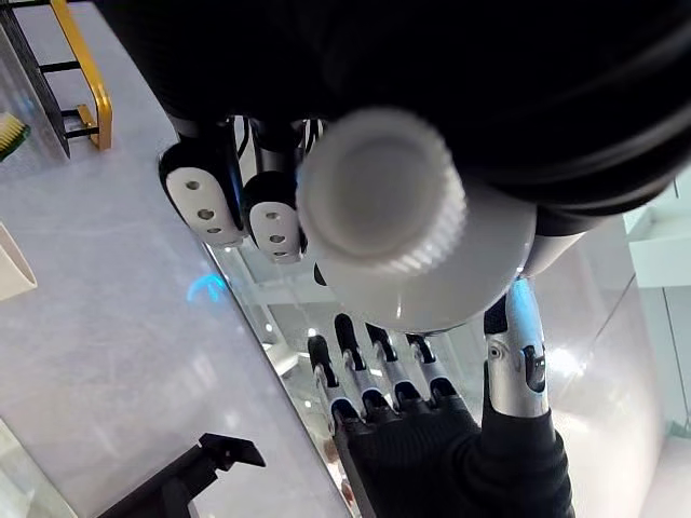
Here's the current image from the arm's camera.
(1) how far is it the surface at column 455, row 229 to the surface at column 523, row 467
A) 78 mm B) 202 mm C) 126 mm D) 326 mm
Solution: C
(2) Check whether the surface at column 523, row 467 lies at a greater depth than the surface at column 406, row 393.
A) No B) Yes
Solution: A
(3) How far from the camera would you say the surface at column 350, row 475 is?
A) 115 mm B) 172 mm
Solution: B
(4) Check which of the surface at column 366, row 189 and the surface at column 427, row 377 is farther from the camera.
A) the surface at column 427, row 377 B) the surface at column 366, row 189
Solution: A
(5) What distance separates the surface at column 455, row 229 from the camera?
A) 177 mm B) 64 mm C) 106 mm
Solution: B
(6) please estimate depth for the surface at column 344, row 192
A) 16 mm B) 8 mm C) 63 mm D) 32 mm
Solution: C
